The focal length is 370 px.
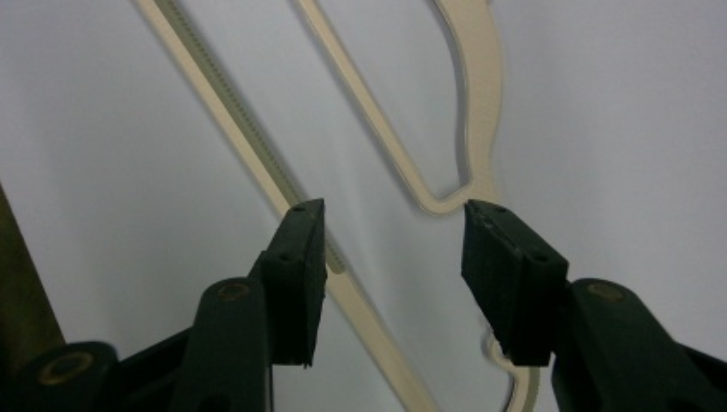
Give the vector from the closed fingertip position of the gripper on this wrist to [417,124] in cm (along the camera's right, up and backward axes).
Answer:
(1.7, 4.5, -6.4)

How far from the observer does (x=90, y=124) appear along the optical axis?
0.17m

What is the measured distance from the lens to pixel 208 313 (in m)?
0.06

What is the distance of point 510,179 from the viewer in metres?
0.18

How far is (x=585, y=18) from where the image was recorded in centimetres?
17.3

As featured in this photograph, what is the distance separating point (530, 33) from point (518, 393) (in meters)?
0.18

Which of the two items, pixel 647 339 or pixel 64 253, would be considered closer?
pixel 647 339

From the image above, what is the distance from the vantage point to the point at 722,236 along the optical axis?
188 mm

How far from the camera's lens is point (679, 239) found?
0.614ft

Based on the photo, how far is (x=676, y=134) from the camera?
0.594 feet

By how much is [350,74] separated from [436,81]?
40 mm

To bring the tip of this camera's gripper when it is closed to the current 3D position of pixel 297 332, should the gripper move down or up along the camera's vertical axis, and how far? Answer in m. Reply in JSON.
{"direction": "down", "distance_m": 0.019}

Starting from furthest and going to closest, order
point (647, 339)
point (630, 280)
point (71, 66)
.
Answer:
1. point (630, 280)
2. point (71, 66)
3. point (647, 339)

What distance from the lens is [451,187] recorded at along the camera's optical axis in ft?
0.59

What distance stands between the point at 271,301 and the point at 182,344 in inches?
0.67

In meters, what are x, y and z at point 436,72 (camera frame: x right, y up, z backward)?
(0.034, 0.062, -0.174)

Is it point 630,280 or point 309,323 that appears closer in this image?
point 309,323

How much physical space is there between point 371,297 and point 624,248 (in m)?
0.13

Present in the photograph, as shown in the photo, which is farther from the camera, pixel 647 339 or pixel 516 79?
pixel 516 79

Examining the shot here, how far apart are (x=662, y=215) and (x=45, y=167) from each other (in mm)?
300

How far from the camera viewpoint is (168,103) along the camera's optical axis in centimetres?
17.2

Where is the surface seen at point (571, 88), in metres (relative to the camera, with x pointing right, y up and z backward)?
(0.100, 0.056, -0.177)

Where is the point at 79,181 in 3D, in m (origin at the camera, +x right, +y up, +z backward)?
(-0.134, 0.012, -0.175)

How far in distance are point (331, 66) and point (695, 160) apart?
184mm

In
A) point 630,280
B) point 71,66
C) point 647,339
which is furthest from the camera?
point 630,280

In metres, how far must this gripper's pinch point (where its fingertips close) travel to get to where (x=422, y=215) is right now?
0.07

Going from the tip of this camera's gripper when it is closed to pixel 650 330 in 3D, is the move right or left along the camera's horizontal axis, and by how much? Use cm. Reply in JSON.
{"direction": "right", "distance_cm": 3.6}
